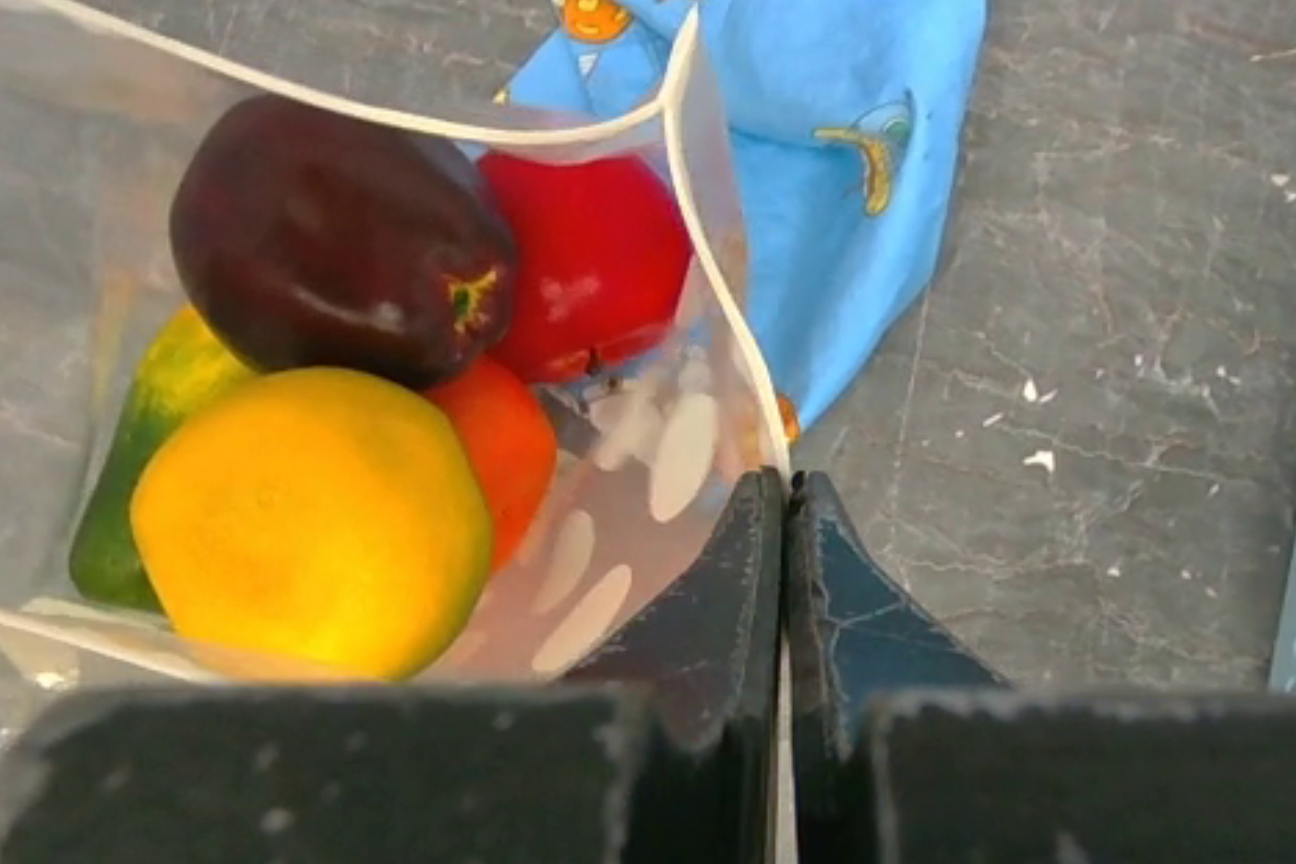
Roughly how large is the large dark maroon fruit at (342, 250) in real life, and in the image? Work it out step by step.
Actual size ≈ 7.3 cm
Opposite edges: (171, 208), (510, 293)
Apparent size = √((510 − 171)² + (293 − 208)²) = 349 px
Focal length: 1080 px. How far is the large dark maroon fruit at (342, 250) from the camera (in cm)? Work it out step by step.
Depth = focal length × actual size / apparent size = 1080 × 7.3 / 349 = 22.6 cm
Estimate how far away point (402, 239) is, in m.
0.228
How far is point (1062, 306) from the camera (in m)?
0.395
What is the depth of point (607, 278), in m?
0.256
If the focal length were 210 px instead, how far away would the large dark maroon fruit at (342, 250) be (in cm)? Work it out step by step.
Depth = focal length × actual size / apparent size = 210 × 7.3 / 349 = 4.4 cm
